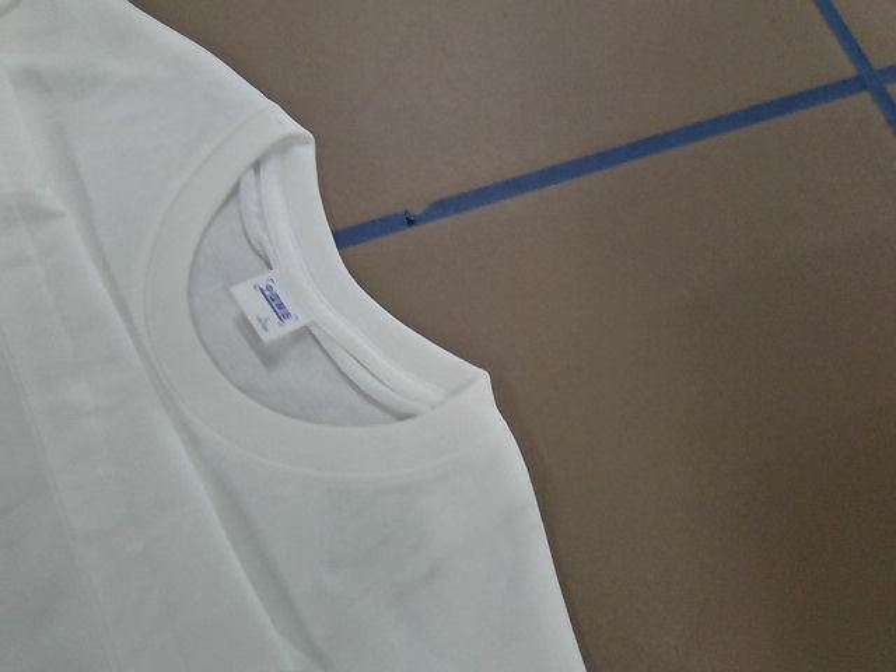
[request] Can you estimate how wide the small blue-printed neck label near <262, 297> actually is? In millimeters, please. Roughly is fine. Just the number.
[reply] 21
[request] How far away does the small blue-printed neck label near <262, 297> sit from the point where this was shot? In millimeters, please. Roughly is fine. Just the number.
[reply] 294
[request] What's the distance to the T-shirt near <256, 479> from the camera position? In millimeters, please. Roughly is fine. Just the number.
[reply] 271
